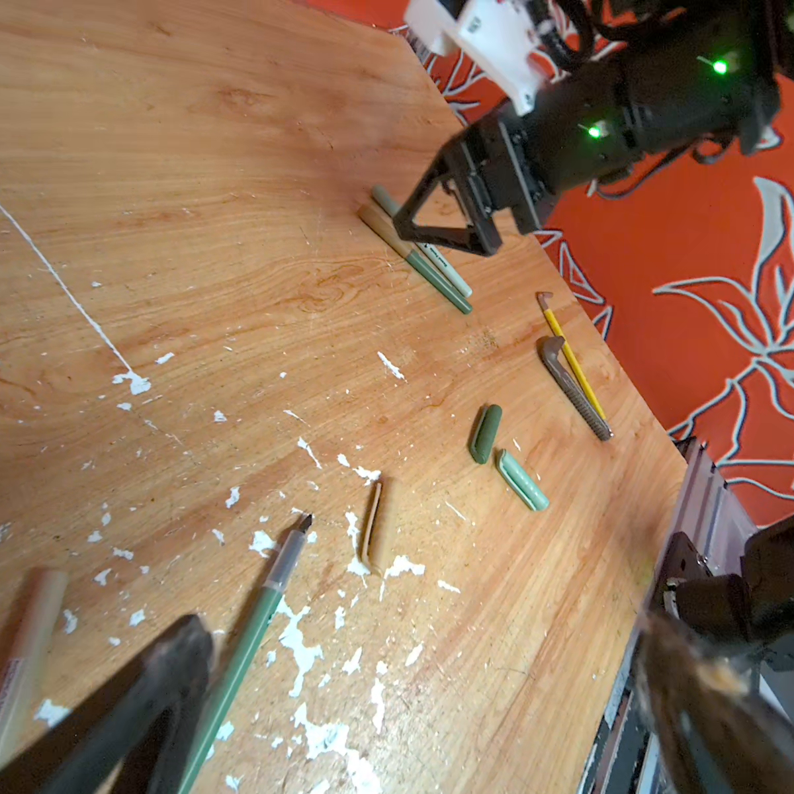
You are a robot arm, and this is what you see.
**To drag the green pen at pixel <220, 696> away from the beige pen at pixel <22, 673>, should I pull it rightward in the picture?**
yes

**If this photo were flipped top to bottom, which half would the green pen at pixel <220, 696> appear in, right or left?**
left

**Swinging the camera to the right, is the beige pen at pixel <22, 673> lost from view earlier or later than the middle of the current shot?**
earlier

